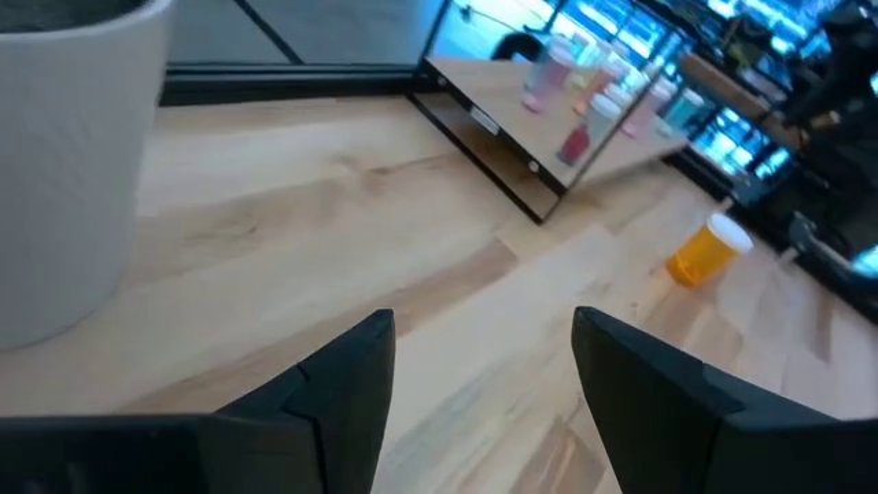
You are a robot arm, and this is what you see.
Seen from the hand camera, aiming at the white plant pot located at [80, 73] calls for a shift up.
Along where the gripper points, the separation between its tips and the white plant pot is 1.0in.
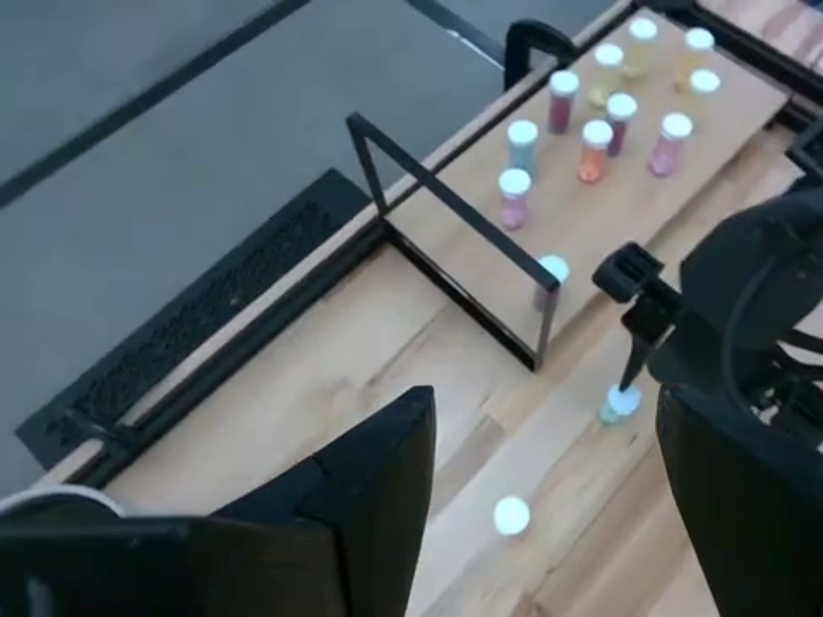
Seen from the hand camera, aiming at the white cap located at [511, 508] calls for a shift down.
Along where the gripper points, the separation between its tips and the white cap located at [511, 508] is 9.5in.
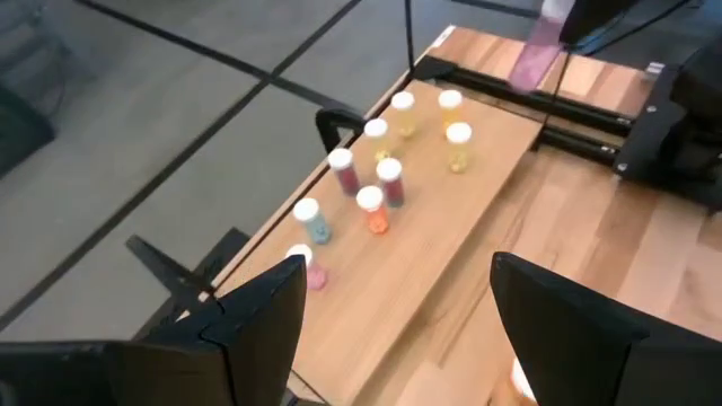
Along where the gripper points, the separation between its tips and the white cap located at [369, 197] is 10.0in.
